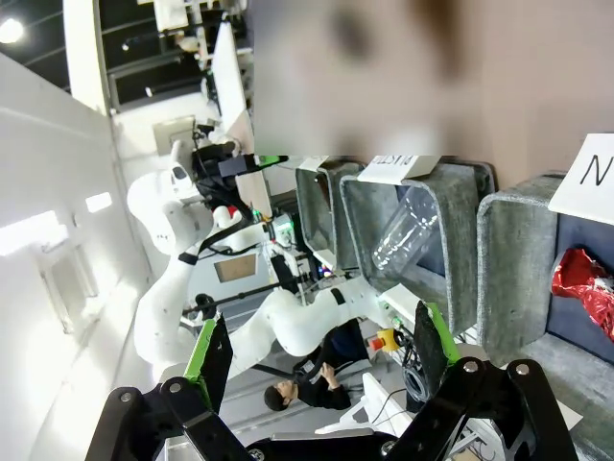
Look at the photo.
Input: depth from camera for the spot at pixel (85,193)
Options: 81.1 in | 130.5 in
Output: 130.5 in
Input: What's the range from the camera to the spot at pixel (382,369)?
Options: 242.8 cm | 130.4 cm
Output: 242.8 cm
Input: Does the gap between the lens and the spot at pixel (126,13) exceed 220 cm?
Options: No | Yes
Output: Yes
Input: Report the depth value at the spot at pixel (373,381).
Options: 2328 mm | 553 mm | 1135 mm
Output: 1135 mm
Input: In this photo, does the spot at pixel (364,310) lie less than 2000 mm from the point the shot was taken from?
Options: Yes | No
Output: Yes
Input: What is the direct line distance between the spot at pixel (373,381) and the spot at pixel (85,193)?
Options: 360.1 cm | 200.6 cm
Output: 360.1 cm
